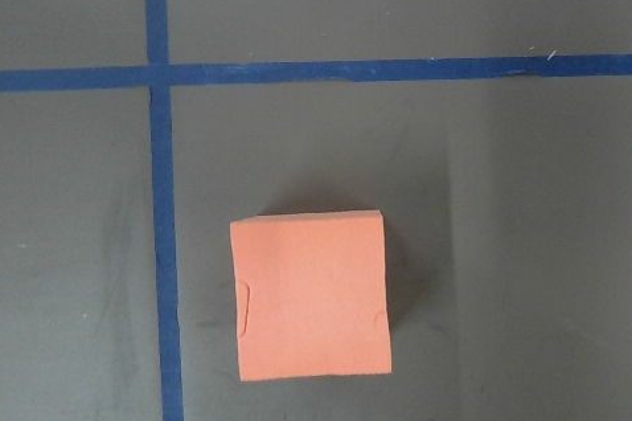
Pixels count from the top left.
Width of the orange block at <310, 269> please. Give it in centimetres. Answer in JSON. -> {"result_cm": 5.8}
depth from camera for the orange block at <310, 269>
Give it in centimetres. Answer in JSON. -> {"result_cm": 23.7}
